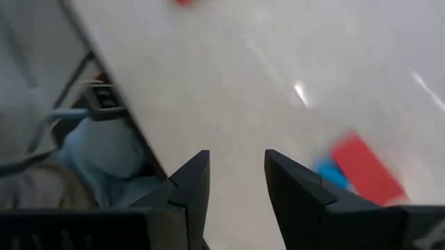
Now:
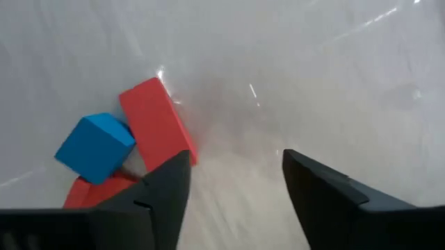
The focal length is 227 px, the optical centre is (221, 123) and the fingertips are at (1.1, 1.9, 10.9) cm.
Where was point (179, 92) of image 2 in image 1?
[376, 143]
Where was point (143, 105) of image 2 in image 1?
[353, 158]
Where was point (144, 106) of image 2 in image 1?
[354, 158]
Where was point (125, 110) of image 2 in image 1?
[336, 160]
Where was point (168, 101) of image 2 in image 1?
[372, 153]
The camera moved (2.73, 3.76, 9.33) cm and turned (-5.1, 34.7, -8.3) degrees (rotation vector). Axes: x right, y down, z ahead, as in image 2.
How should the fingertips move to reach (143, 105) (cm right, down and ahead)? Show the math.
Match in image 1: (353, 158)
Lens distortion: small
With the camera's turn undone = (353, 158) rotated by (5.1, -34.7, 8.3) degrees = (199, 141)
Shift in x = 199 - 143 = 56 px
Pixels from centre = 199 - 221 = -22 px
Depth = (focal length · move right - pixels from centre · move ahead) / shift = (227 · 2.73 - (-22) · 9.33) / 56 = (619.71 - (-205.26)) / 56 = 824.97 / 56 = 14.7 cm
Right of the camera = (x - centre x) · depth / focal length = (143 - 221) · 14.7 / 227 = -5.1 cm
Down from the camera = (y - centre y) · depth / focal length = (105 - 123) · 14.7 / 227 = -1.2 cm
From the fingertips = (right, down, depth) - fingertips = (-5.1, -1.2, 14.7) - (1.1, 1.9, 10.9) = (-6.2, -3.1, 3.8) cm
Between the fingers? no
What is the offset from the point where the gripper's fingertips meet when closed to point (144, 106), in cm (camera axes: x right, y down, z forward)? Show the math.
Match in image 1: (354, 158)
Lens distortion: small
With the camera's turn undone = (354, 158) rotated by (5.1, -34.7, 8.3) degrees = (200, 141)
Shift in x = 200 - 144 = 56 px
Pixels from centre = 200 - 221 = -21 px
Depth = (focal length · move right - pixels from centre · move ahead) / shift = (227 · 2.73 - (-21) · 9.33) / 56 = (619.71 - (-195.93)) / 56 = 815.64 / 56 = 14.6 cm
Right of the camera = (x - centre x) · depth / focal length = (144 - 221) · 14.6 / 227 = -5.0 cm
Down from the camera = (y - centre y) · depth / focal length = (106 - 123) · 14.6 / 227 = -1.1 cm
From the fingertips = (right, down, depth) - fingertips = (-5.0, -1.1, 14.6) - (1.1, 1.9, 10.9) = (-6.1, -3.0, 3.7) cm
Between the fingers? no
